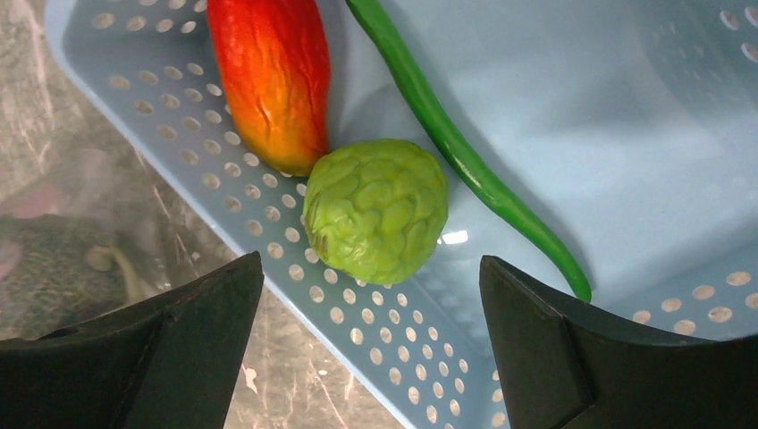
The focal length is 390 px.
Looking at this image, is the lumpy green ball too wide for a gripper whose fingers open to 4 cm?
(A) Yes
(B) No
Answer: A
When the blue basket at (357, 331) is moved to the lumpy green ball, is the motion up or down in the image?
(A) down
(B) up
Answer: B
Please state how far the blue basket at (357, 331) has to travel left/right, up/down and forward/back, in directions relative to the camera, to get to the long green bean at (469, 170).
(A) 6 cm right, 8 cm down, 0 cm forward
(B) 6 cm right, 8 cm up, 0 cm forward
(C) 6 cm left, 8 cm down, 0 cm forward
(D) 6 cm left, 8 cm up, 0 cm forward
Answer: B
